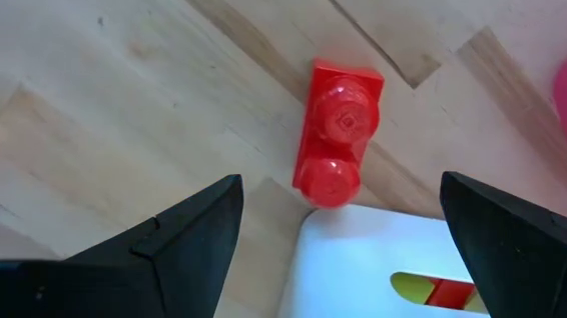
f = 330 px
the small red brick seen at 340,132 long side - 2.5 in.
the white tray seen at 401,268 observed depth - 5.7 in.
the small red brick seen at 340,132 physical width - 1.2 in.
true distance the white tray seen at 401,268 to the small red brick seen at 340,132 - 2.6 in.
